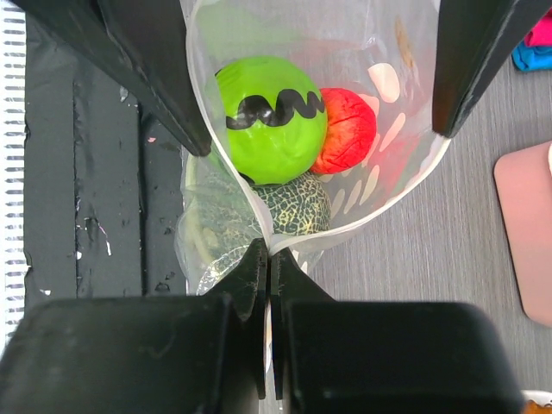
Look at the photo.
closest to cam between the spot at (511, 166) and the spot at (137, 41)? Between the spot at (511, 166) and the spot at (137, 41), the lens is nearest to the spot at (137, 41).
what depth is the spot at (386, 286) at
In inches, please. From where the picture was taken, the spot at (386, 286) is about 15.4 in away.
the depth at the spot at (478, 247), in inches? Measured from the camera, the spot at (478, 247) is 16.5 in away.
